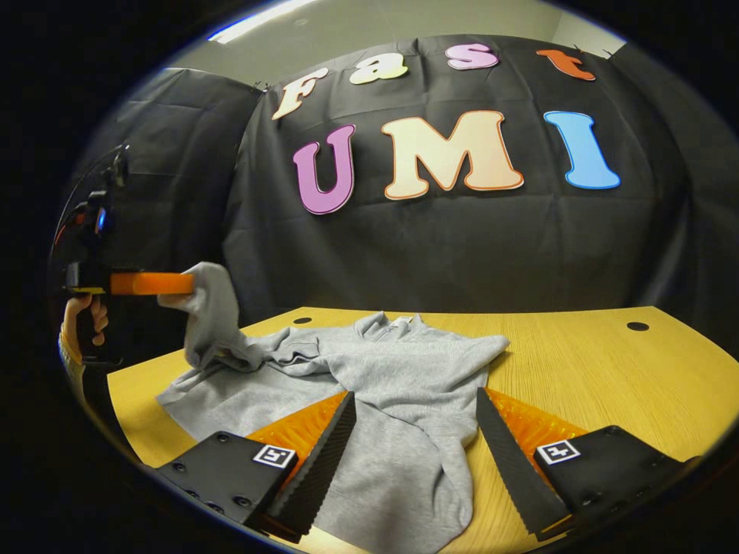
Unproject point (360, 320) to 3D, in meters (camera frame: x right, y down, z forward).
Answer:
(-0.023, 0.115, 0.578)

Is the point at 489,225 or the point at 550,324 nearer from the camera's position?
the point at 550,324

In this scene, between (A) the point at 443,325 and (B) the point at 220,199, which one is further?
(B) the point at 220,199

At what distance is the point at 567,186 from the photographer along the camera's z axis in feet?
1.41

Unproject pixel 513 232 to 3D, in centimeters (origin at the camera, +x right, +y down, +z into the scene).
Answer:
(34.8, -12.9, 52.9)

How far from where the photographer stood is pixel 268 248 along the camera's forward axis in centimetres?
97.4

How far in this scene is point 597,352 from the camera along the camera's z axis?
257mm

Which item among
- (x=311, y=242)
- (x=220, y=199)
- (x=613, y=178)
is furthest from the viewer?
(x=220, y=199)

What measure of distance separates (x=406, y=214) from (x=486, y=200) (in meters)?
0.22

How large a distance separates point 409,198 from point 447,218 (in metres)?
0.13

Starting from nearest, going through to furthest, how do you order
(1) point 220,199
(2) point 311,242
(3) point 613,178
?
(3) point 613,178, (2) point 311,242, (1) point 220,199

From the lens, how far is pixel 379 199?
689mm

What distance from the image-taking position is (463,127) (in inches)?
20.85

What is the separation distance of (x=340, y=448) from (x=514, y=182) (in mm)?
660

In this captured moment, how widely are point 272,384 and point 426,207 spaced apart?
0.58 m

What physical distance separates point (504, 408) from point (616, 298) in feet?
2.09

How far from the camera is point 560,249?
1.551ft

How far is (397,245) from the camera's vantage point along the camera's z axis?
691 mm

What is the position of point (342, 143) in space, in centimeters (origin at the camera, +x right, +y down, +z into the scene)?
(-11.3, -49.3, 70.4)

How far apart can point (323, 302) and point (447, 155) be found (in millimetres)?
669

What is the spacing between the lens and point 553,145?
42.0 centimetres

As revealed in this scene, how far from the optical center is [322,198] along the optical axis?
0.79 metres

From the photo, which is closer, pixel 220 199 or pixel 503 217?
pixel 503 217
